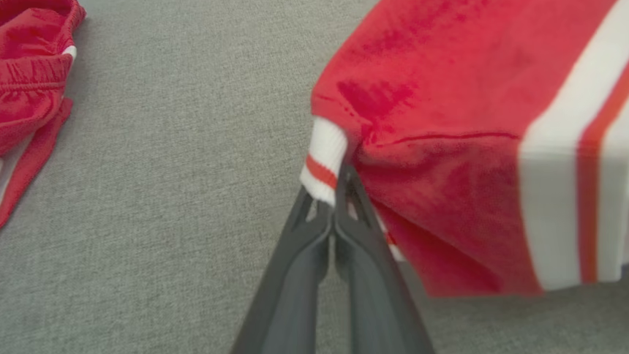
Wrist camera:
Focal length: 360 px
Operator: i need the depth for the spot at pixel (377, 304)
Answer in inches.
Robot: Roughly 2.6in from the viewpoint.
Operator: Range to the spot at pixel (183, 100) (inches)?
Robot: Approximately 8.2in.
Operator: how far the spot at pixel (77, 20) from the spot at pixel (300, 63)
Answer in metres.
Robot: ~0.177m
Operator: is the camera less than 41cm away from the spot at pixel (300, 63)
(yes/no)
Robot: Yes.
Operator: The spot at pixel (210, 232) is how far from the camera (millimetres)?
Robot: That's 158mm.
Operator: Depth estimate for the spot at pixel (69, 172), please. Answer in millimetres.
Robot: Close to 183mm.
